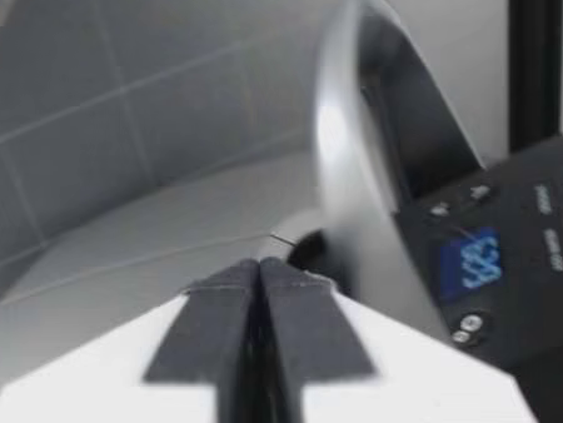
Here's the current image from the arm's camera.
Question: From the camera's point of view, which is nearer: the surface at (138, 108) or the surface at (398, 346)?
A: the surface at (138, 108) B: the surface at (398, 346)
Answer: B: the surface at (398, 346)

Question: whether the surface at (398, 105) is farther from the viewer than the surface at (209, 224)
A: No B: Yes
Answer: A: No

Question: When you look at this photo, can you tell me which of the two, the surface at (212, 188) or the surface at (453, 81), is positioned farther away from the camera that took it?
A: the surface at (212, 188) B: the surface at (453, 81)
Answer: B: the surface at (453, 81)

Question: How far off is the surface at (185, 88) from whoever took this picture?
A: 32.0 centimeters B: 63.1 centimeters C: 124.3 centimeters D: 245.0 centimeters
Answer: A: 32.0 centimeters

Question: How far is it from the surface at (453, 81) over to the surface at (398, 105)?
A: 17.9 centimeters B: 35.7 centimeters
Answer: A: 17.9 centimeters

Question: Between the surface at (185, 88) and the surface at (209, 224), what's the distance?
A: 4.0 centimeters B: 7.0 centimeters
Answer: B: 7.0 centimeters

